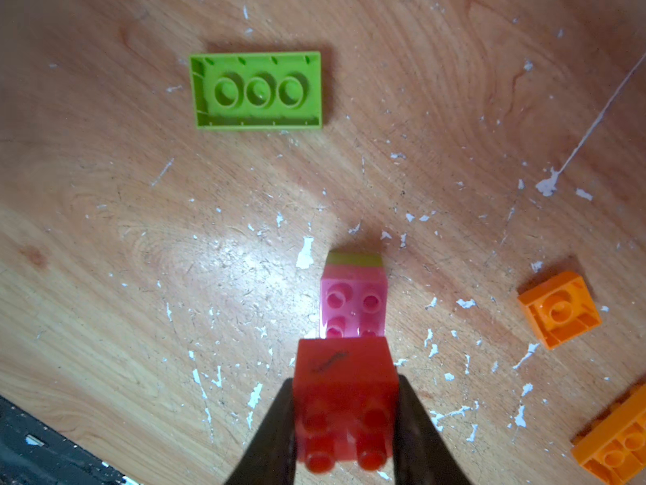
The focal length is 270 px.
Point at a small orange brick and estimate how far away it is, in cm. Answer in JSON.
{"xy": [559, 307], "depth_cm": 15.1}
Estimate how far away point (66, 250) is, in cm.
17.3
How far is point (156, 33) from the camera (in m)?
0.142
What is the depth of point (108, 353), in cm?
18.9
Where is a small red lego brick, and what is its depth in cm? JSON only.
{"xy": [346, 379], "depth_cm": 7.9}
